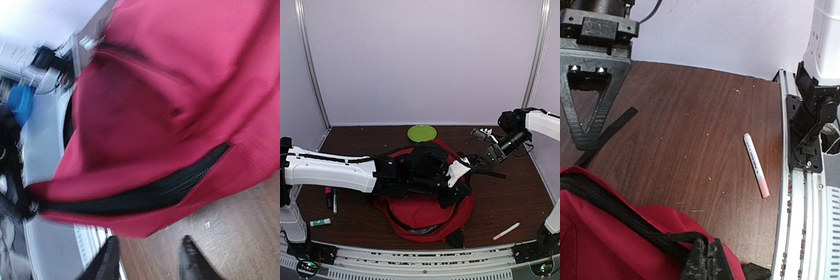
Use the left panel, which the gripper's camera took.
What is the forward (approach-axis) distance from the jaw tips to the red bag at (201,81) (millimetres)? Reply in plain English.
Along the gripper's pointing direction, the red bag at (201,81) lies ahead of the fingertips by 96 mm.
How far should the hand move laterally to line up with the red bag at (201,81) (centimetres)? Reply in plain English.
The sideways correction needed to align the end effector with the red bag at (201,81) is 4.3 cm right.
